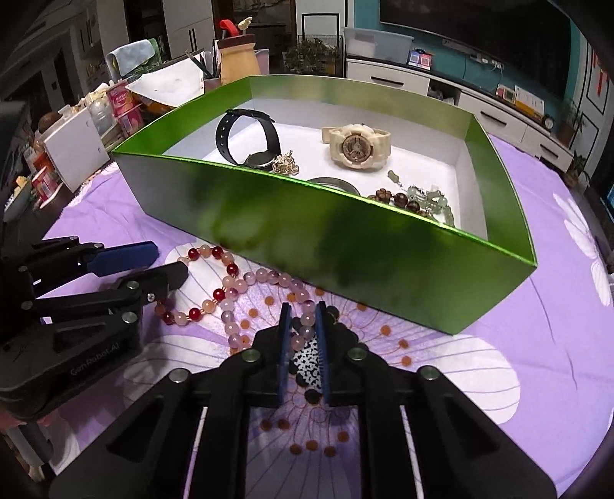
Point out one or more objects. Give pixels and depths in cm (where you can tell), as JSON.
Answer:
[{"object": "pale pink bead bracelet", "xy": [265, 303]}, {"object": "green box wall", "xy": [345, 246], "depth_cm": 10.0}]

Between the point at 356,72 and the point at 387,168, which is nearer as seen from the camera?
the point at 387,168

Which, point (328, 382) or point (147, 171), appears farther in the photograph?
point (147, 171)

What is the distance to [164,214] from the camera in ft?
0.552

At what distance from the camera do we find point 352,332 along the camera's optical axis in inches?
3.72

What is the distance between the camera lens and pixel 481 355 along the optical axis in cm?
10.5

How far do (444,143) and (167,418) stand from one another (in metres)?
0.302

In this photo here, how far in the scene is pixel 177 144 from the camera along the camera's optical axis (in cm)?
19.8

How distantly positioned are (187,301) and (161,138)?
0.158m

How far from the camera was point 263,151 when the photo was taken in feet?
0.750

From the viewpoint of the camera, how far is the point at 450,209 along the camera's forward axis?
17.0cm

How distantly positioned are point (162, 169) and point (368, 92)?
0.711ft

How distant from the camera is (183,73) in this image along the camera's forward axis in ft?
1.086

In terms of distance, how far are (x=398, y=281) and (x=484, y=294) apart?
42 mm

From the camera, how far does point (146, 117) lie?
0.343m

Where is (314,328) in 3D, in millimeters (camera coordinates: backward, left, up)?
(-126, -6, -44)

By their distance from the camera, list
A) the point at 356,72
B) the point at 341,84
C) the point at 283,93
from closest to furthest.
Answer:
the point at 341,84 < the point at 283,93 < the point at 356,72

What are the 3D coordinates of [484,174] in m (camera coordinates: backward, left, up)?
(-0.130, -0.133, 0.055)
